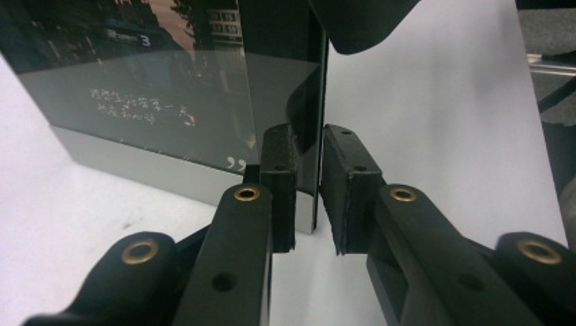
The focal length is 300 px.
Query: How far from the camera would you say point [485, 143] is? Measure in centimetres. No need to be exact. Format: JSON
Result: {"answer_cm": 16}
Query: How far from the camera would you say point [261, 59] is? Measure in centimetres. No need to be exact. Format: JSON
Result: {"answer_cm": 8}
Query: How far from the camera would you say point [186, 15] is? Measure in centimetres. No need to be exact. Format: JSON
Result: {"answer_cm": 10}
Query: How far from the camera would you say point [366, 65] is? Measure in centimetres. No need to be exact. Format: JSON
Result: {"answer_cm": 21}
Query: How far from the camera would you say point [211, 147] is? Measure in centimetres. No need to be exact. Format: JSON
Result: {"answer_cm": 12}
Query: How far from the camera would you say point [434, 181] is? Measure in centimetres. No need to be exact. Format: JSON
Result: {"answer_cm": 15}
